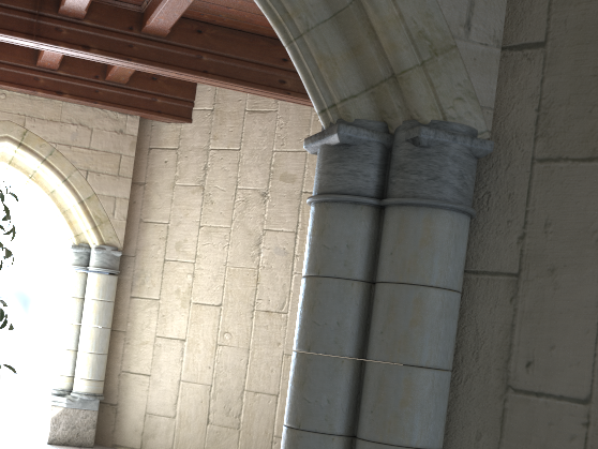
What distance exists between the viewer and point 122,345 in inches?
329

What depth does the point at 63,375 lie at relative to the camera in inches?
322

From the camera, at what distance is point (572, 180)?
2.76 meters

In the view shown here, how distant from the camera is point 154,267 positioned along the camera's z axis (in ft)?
27.4

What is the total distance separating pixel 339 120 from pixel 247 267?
5155 mm

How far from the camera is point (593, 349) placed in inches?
103

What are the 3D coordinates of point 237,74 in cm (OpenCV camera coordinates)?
(-46, -109, 708)

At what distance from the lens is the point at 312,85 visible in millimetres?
2937

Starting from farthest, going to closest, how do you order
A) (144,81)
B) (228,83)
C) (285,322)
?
(144,81)
(285,322)
(228,83)

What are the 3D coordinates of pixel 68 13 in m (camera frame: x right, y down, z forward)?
(-1.58, -1.44, 6.59)

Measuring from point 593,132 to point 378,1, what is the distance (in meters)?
0.70

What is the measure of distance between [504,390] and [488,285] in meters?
0.32

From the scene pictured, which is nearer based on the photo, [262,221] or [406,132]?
[406,132]

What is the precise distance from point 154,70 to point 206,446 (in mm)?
3133

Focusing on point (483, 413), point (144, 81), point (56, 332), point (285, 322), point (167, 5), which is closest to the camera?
point (483, 413)

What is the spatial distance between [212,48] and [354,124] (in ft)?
14.1

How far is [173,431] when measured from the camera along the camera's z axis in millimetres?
8015

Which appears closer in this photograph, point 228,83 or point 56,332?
point 228,83

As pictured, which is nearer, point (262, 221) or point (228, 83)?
point (228, 83)

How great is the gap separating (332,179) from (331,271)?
0.91 ft

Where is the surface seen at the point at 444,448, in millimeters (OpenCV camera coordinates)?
(440, 678, 2855)

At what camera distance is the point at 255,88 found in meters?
7.11

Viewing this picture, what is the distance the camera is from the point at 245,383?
7.82 m
